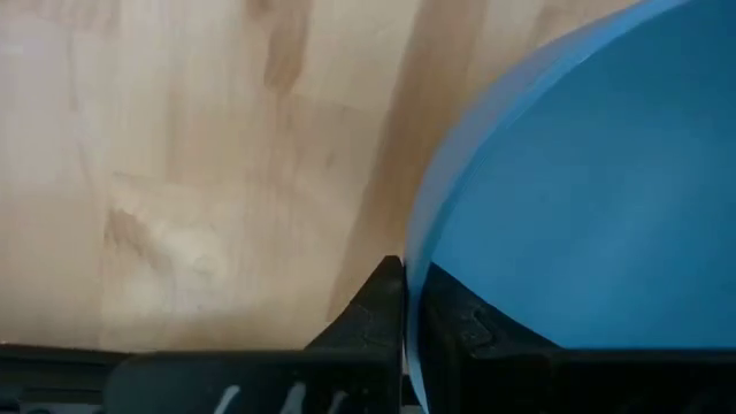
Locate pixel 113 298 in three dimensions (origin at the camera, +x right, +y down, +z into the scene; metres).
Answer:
(-0.106, 0.036, 0.151)

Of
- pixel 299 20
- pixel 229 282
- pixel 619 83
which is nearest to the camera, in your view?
pixel 619 83

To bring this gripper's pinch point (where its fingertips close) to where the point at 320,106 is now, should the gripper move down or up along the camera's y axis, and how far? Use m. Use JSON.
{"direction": "up", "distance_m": 0.058}

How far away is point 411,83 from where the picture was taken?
142 millimetres

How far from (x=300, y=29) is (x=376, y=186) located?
0.065 metres

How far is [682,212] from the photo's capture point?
0.131 meters

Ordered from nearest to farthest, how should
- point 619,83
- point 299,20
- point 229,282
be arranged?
point 619,83 → point 299,20 → point 229,282

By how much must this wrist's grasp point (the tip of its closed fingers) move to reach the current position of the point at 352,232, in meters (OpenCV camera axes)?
(-0.018, -0.010, 0.052)

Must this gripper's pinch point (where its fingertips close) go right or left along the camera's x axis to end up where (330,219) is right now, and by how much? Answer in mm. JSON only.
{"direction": "left", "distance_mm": 27}

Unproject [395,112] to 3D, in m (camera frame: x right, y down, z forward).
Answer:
(0.009, -0.038, 0.145)

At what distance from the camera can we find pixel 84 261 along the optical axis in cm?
14.3

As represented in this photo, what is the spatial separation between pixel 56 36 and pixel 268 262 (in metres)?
0.104

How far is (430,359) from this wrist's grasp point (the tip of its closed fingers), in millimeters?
35

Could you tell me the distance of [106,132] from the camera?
5.04 inches

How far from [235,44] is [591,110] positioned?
0.116 meters

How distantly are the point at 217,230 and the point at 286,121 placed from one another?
52mm

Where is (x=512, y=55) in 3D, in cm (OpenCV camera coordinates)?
(5.5, -6.1, 14.5)

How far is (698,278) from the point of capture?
137 millimetres

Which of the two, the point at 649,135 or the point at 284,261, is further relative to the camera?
the point at 284,261

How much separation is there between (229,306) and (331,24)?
0.122 m

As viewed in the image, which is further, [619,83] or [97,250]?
[97,250]

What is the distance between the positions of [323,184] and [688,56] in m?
0.121

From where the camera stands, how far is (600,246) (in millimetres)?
137

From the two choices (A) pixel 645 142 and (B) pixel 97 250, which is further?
(B) pixel 97 250

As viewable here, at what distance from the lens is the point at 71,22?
0.115 meters

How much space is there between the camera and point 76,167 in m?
0.130

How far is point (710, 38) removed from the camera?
9.7cm
